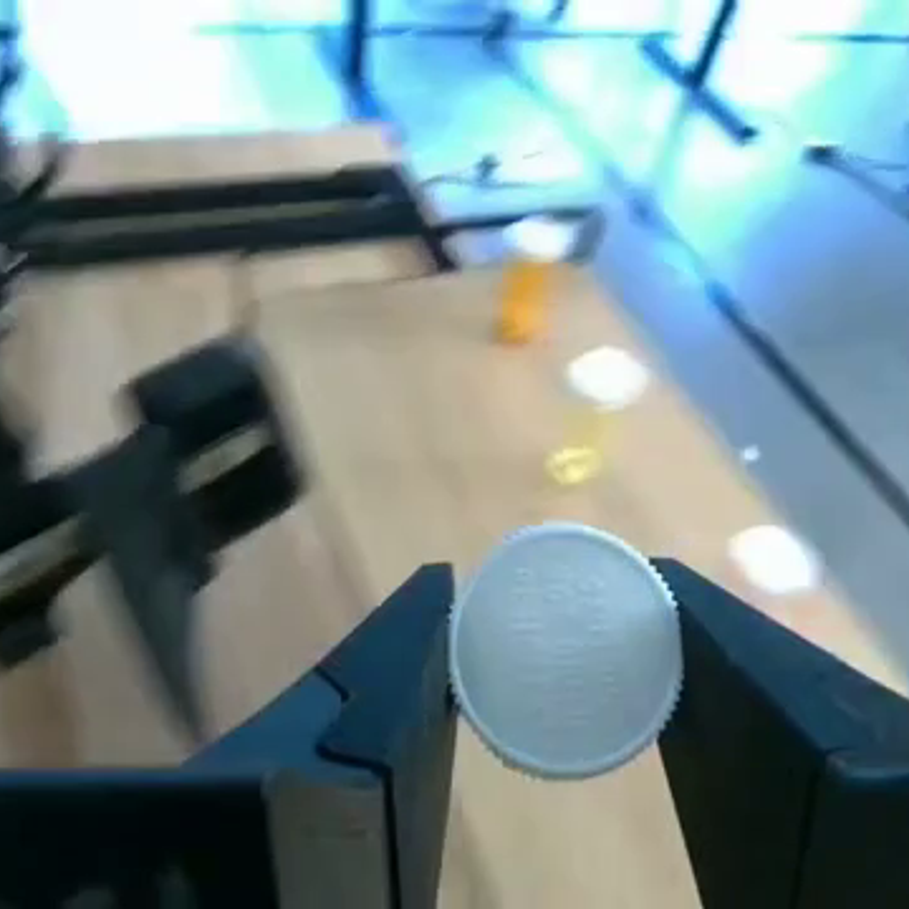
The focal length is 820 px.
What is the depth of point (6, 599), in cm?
21.0
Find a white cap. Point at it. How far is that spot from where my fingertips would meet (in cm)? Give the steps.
Where the fingertips would meet: at (558, 597), depth ≈ 10.9 cm
White cap: at (566, 627), depth ≈ 8.8 cm
Ahead = object depth - fingertip depth = 8.8 - 10.9 = -2.1 cm
Right of the fingertips ≈ -0.1 cm
Down from the fingertips ≈ 0.0 cm
Total distance = sqrt(ahead^2 + right^2 + down^2) = sqrt((-2.1)^2 + (-0.1)^2 + 0.0^2) = 2.1 cm
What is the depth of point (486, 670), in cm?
8.7
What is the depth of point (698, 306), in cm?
225.4
